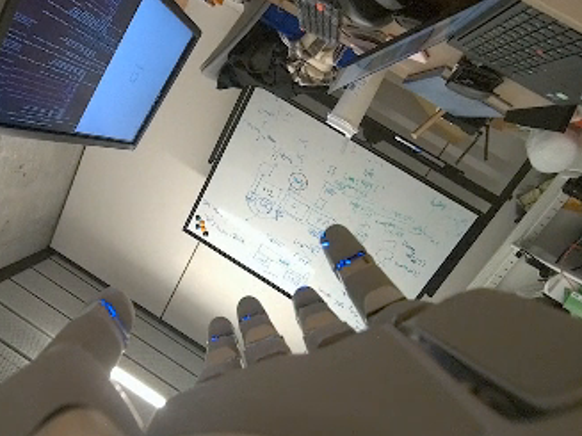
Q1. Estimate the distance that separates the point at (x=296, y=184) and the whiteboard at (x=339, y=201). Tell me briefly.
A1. Approximately 0.22 metres.

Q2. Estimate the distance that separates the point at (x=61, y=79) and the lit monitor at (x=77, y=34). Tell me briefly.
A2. Approximately 0.08 metres.

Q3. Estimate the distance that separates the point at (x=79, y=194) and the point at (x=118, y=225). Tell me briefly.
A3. Approximately 0.32 metres.

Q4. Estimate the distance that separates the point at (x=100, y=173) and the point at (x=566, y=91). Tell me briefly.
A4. Approximately 2.22 metres.

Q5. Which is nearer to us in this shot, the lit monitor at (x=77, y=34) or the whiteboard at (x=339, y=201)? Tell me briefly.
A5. Closer: the lit monitor

